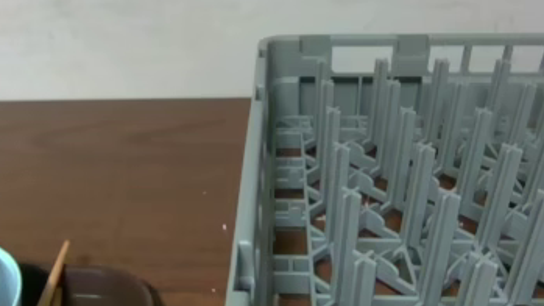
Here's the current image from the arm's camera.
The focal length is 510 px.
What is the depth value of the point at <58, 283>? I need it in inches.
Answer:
about 12.8 inches
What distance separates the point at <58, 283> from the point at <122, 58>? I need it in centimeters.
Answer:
about 33.7 centimeters
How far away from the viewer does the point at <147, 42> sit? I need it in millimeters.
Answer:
about 586 millimeters
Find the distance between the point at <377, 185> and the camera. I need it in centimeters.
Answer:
about 44.7 centimeters
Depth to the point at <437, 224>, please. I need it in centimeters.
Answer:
about 27.8 centimeters
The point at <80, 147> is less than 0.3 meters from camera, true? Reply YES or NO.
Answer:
NO
